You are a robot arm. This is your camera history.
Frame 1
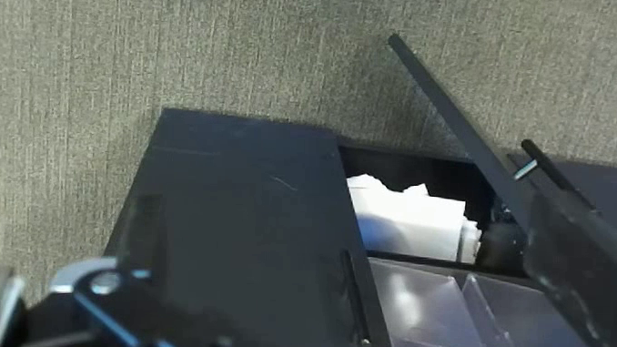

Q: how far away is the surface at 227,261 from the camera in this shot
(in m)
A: 0.76
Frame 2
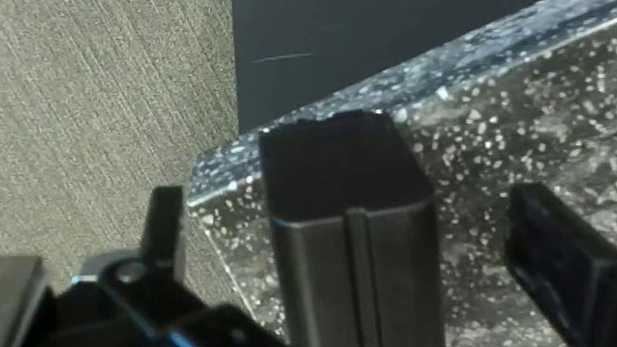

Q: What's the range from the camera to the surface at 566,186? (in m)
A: 0.21
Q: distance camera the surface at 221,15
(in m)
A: 1.01
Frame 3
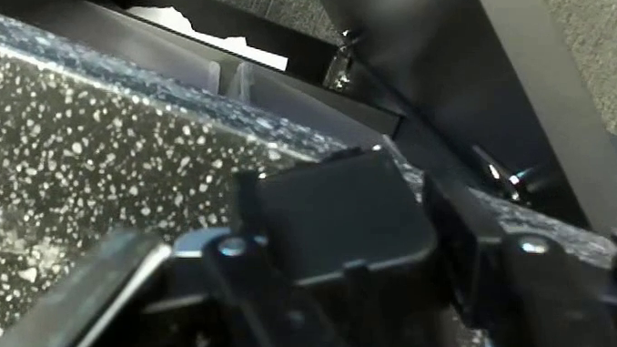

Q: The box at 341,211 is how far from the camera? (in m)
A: 0.14
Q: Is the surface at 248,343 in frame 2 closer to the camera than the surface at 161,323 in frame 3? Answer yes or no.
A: yes
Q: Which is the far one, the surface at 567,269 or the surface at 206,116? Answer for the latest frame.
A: surface at 206,116
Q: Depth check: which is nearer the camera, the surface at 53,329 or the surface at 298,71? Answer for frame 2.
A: surface at 53,329
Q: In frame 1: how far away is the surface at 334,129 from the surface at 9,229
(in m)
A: 0.70
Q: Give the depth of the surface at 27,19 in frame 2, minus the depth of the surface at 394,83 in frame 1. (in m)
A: -0.28
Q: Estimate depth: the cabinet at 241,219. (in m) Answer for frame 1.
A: 0.86
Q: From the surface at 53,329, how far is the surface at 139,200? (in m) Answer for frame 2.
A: 1.05
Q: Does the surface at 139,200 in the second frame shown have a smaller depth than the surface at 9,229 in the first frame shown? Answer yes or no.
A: yes
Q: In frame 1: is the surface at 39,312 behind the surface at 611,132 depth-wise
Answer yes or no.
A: no
